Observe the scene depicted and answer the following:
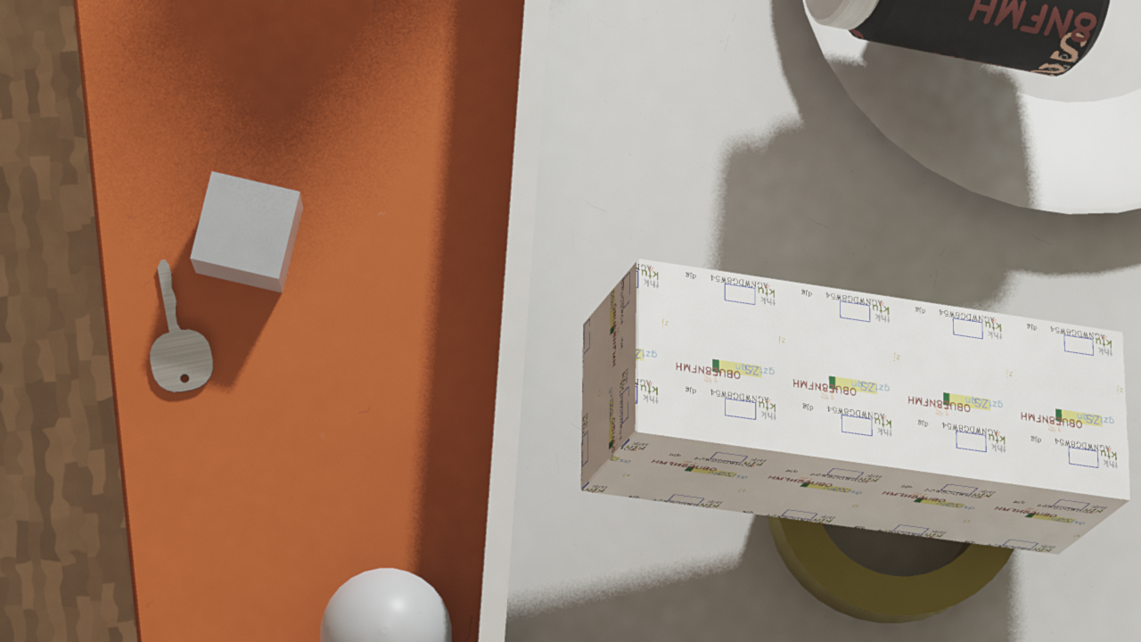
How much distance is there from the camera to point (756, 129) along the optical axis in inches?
68.13

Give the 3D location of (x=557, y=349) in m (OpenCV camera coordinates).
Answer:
(-0.006, 0.013, 1.713)

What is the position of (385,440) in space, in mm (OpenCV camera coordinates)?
(-82, 53, 1707)

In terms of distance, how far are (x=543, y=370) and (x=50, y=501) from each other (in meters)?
0.69

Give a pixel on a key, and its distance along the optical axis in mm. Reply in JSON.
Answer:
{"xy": [178, 348], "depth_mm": 1707}

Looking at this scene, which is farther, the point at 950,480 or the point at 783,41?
the point at 783,41

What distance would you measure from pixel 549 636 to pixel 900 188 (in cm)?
25.4

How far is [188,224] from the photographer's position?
171.9 cm

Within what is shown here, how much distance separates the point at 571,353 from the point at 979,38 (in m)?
0.23

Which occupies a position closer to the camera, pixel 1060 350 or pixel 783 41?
pixel 1060 350

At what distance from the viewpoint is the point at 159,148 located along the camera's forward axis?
172.3cm

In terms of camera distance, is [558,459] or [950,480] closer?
[950,480]

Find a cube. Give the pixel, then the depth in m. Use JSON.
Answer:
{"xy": [247, 232], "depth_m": 1.679}

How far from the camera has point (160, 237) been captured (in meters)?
1.72

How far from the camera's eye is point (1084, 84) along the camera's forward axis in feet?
5.69

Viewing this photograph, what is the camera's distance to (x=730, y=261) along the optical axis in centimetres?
172.1

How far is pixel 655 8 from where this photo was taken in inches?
68.40

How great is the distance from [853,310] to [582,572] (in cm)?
19.8

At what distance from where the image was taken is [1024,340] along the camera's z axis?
63.05 inches
